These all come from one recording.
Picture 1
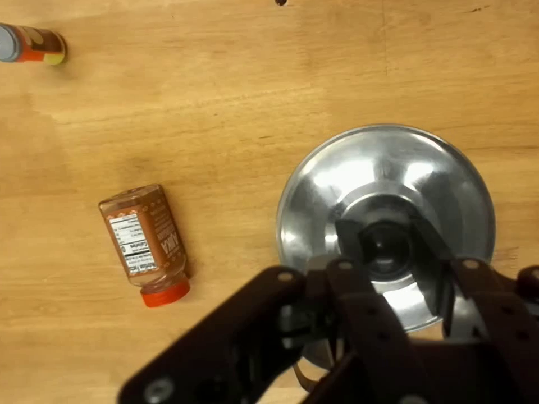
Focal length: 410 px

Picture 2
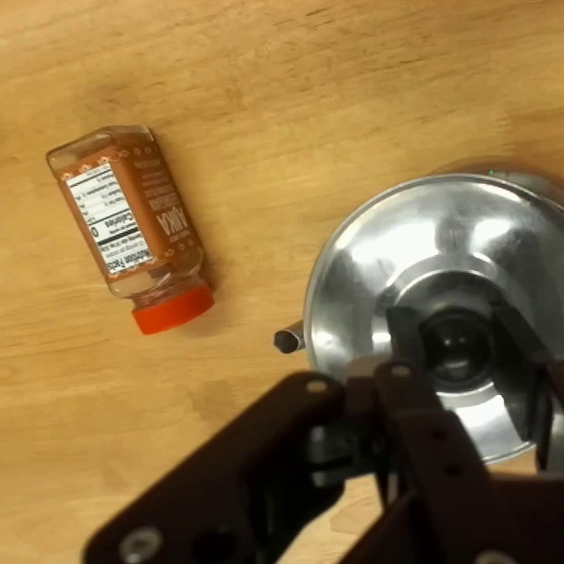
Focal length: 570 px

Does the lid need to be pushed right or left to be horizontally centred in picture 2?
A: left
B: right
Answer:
A
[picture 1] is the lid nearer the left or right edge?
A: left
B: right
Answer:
A
